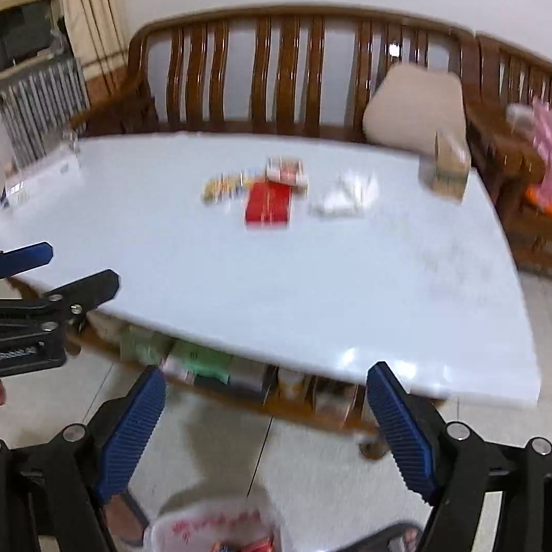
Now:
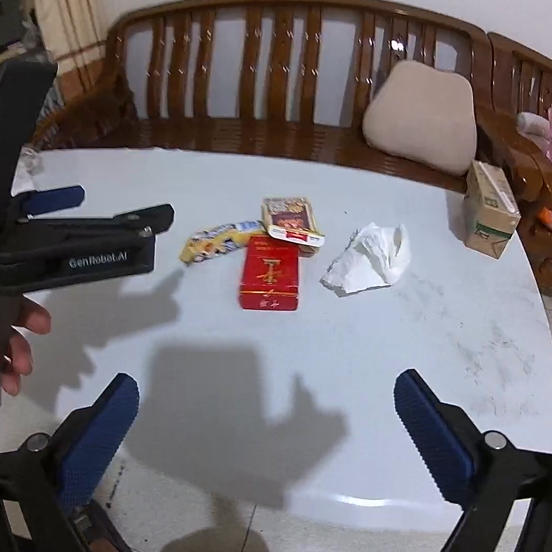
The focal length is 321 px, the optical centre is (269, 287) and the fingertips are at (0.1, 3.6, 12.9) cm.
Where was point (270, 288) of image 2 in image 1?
[267, 211]
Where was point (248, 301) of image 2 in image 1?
[250, 219]
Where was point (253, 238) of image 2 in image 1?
[256, 181]
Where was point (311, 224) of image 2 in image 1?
[302, 174]
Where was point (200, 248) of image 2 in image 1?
[217, 188]
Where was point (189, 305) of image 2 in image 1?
[205, 226]
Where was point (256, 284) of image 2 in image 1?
[257, 209]
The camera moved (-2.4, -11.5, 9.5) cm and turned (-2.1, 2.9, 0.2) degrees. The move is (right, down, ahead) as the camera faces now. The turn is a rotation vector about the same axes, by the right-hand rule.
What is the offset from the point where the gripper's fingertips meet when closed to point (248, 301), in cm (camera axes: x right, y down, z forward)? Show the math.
Same point in image 1: (250, 219)
Lens distortion: small
Without the rotation = (250, 219) rotated by (2.1, -2.9, -0.2) degrees = (233, 206)
Parallax in y = 206 - 301 = -95 px
Pixels from centre = 206 - 287 = -81 px
Depth = (focal length · move down - pixels from centre · move ahead) / parallax = (321 · (-11.5) - (-81) · 9.5) / (-95) = (-3691.5 - (-769.5)) / (-95) = -2922 / (-95) = 30.8 cm
Right of the camera = (x - centre x) · depth / focal length = (248 - 269) · 30.8 / 321 = -2.0 cm
Down from the camera = (y - centre y) · depth / focal length = (301 - 287) · 30.8 / 321 = 1.3 cm
From the fingertips = (right, down, depth) - fingertips = (-2.0, 1.3, 30.8) - (0.1, 3.6, 12.9) = (-2.1, -2.3, 17.9) cm
Between the fingers? no
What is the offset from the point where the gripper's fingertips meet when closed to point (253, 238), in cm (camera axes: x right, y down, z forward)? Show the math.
Same point in image 1: (256, 181)
Lens distortion: small
Without the rotation = (256, 181) rotated by (2.1, -2.9, -0.2) degrees = (239, 167)
Parallax in y = 167 - 238 = -71 px
Pixels from centre = 167 - 287 = -120 px
Depth = (focal length · move down - pixels from centre · move ahead) / parallax = (321 · (-11.5) - (-120) · 9.5) / (-71) = (-3691.5 - (-1140)) / (-71) = -2551.5 / (-71) = 35.9 cm
Right of the camera = (x - centre x) · depth / focal length = (253 - 269) · 35.9 / 321 = -1.8 cm
Down from the camera = (y - centre y) · depth / focal length = (238 - 287) · 35.9 / 321 = -5.5 cm
From the fingertips = (right, down, depth) - fingertips = (-1.8, -5.5, 35.9) - (0.1, 3.6, 12.9) = (-1.9, -9.1, 23.0) cm
Between the fingers? no
